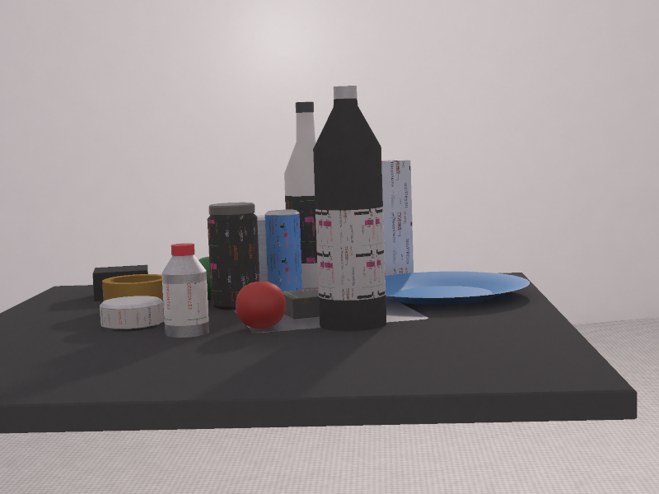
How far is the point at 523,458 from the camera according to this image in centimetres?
344.0

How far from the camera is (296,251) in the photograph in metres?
1.615

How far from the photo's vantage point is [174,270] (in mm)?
1347

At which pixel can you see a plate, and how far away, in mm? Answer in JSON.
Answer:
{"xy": [450, 286], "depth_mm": 1654}

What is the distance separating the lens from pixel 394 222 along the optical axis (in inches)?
67.09

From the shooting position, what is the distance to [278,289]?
1380mm

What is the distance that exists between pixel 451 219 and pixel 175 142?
1.447 m

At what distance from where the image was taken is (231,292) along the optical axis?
1530 millimetres

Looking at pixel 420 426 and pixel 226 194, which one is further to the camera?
pixel 226 194

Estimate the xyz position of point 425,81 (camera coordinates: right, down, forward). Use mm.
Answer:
(482, -830, 5311)

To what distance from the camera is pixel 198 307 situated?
135.4 cm

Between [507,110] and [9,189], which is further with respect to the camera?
[507,110]

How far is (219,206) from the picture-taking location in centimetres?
152.4

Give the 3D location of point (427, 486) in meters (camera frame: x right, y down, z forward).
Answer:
(0.296, 0.726, 3.209)

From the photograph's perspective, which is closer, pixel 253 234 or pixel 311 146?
pixel 253 234

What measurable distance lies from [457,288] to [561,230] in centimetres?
405.1

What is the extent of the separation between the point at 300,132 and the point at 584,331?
3.997m

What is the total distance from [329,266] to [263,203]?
3.870 m
